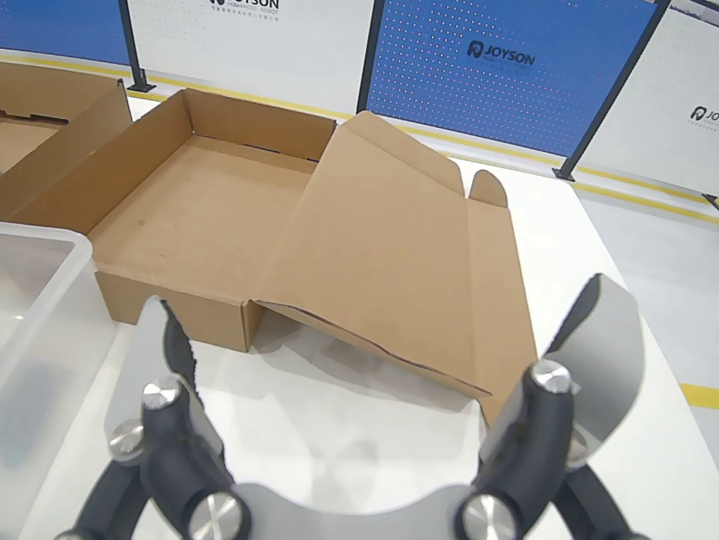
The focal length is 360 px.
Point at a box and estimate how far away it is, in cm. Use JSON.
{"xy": [212, 205], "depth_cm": 41.7}
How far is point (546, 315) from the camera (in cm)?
39.2
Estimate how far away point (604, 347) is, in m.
0.085
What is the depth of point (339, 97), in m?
2.350
